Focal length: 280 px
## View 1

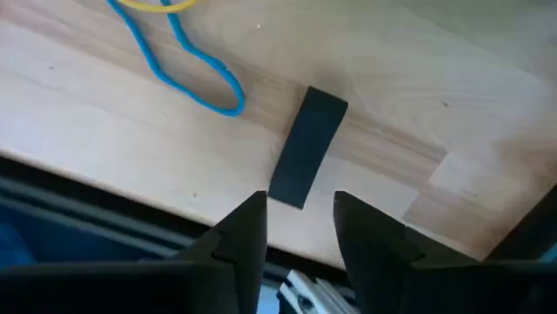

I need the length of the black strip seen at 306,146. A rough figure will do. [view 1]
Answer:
6 centimeters
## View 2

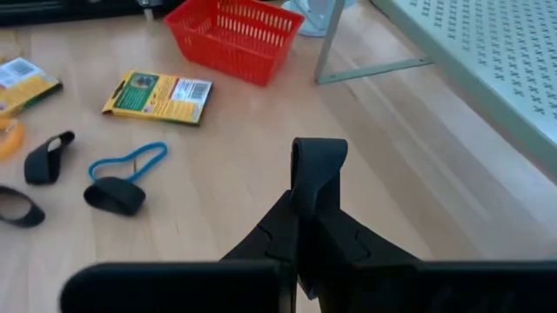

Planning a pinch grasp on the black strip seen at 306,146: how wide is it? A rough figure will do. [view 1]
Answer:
2 centimeters
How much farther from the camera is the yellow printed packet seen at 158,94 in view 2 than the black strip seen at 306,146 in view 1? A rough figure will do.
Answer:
20 centimeters
